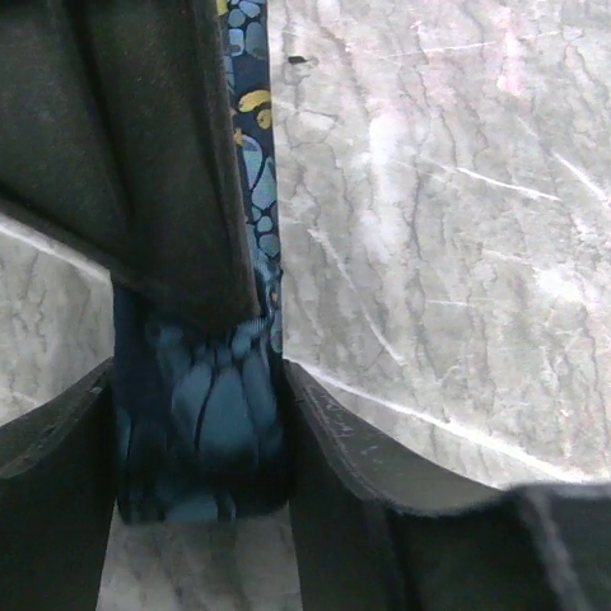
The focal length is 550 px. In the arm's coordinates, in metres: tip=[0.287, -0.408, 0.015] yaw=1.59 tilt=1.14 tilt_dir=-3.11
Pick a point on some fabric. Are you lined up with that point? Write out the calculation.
Fabric: pixel (199, 427)
Spot straight below the gripper: (203, 373)
Error right in the picture ≈ 0.002 m
Error up in the picture ≈ -0.016 m
Picture right, in the arm's axes = (cos(yaw), sin(yaw)) = (cos(1.59), sin(1.59)) = (-0.019, 1.000)
Picture up, in the arm's axes = (-sin(yaw), cos(yaw)) = (-1.000, -0.019)
Move = error right × picture right + error up × picture up = 0.002 × (-0.019, 1.000) + (-0.016) × (-1.000, -0.019) = (0.016, 0.002) m
Goal = tip + move = (0.287, -0.408) + (0.016, 0.002) = (0.303, -0.406) m
Distance to move = √(0.016² + 0.002²) = 0.016 m
Lined up (within 0.02 m)? 0.016 < 0.02, so yes
